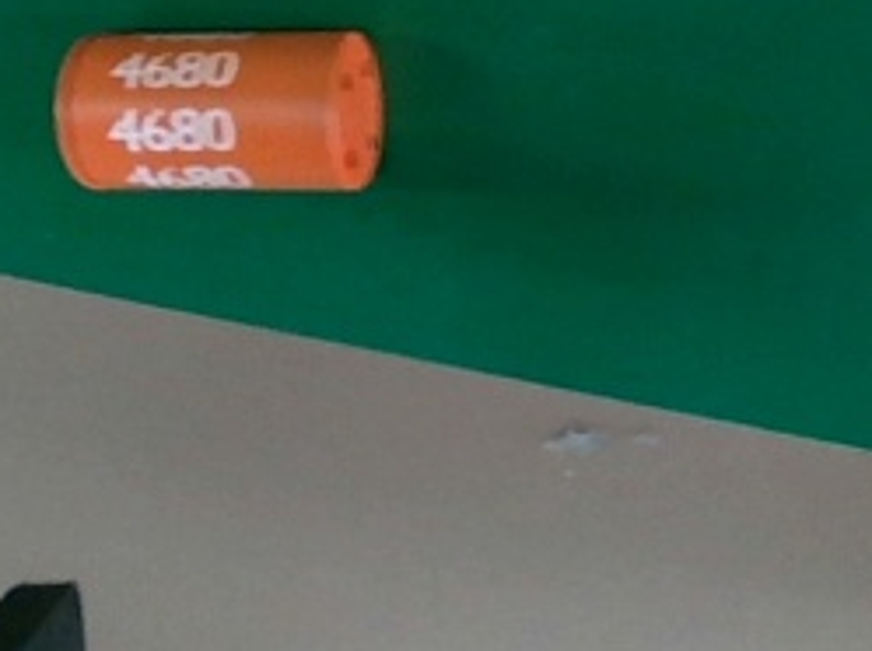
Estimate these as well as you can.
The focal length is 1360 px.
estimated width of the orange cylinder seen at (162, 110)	3.8 cm
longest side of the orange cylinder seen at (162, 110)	8.1 cm
